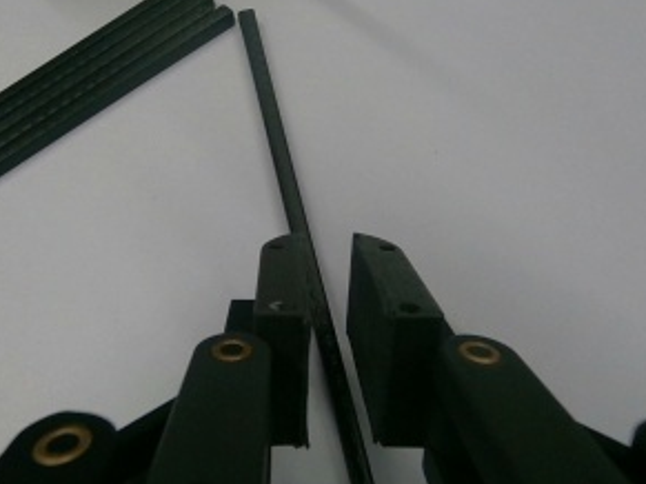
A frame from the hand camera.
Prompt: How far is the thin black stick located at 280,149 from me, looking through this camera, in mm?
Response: Around 150 mm.

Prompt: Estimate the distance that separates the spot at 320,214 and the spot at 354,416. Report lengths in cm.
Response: Just about 5.6 cm.

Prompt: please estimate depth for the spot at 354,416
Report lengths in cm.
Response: Roughly 11.6 cm from the viewpoint.

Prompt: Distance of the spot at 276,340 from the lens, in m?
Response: About 0.073 m.

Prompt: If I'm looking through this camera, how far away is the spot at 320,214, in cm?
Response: Looks like 14.2 cm.

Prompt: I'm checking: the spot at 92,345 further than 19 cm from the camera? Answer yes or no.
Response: No.

